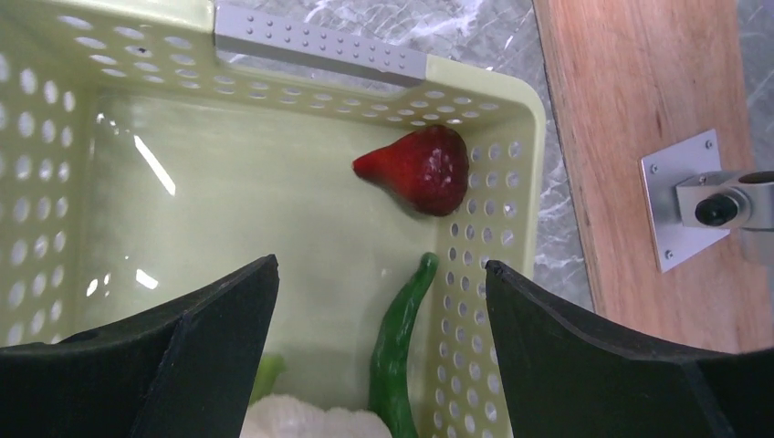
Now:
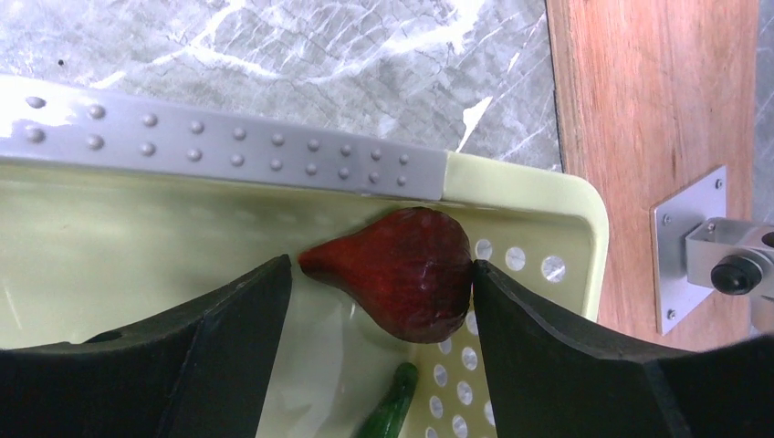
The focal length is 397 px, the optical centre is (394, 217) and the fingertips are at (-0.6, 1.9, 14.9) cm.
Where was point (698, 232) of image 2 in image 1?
[689, 182]
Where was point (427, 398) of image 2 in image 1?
[444, 274]
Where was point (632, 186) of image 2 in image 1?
[617, 139]
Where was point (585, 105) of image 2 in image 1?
[567, 71]
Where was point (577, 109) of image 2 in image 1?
[561, 75]
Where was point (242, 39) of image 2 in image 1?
[325, 26]
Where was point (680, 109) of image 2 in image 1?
[660, 79]
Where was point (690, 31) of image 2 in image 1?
[663, 17]
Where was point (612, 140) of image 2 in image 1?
[595, 100]
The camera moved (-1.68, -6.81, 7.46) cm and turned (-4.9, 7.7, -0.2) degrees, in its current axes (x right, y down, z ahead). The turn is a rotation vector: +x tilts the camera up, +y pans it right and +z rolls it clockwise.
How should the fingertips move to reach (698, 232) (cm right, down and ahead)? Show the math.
Same point in image 1: (689, 182)
Lens distortion: small
With the camera's turn undone = (689, 182) rotated by (4.9, -7.7, 0.2) degrees = (616, 153)
Disparity in x = 616 − 698 = -82 px
Pixels from centre = 616 − 394 = 222 px
Depth = (focal length × move right − pixels from centre × move ahead) / disparity = (397 × (-1.68) − 222 × 7.46) / (-82) = (-666.96 − 1656.12) / (-82) = -2323.08 / (-82) = 28.3 cm
Right of the camera ≈ 22.0 cm
Down from the camera ≈ 1.1 cm
From the fingertips = (right, down, depth) − fingertips = (22.0, 1.1, 28.3) − (-0.6, 1.9, 14.9) = (22.6, -0.8, 13.4) cm
Between the fingers? no
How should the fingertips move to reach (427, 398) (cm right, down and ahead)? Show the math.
Same point in image 1: (444, 274)
Lens distortion: small
With the camera's turn undone = (444, 274) rotated by (4.9, -7.7, 0.2) degrees = (390, 239)
Disparity in y = 239 − 398 = -159 px
Pixels from centre = 239 − 217 = 22 px
Depth = (focal length × move down − pixels from centre × move ahead) / disparity = (397 × (-6.81) − 22 × 7.46) / (-159) = (-2703.57 − 164.12) / (-159) = -2867.69 / (-159) = 18.0 cm
Right of the camera = (x − centre x) × depth / focal length = (427 − 394) × 18.0 / 397 = 1.5 cm
Down from the camera = (y − centre y) × depth / focal length = (398 − 217) × 18.0 / 397 = 8.2 cm
From the fingertips = (right, down, depth) − fingertips = (1.5, 8.2, 18.0) − (-0.6, 1.9, 14.9) = (2.1, 6.3, 3.1) cm
Between the fingers? no
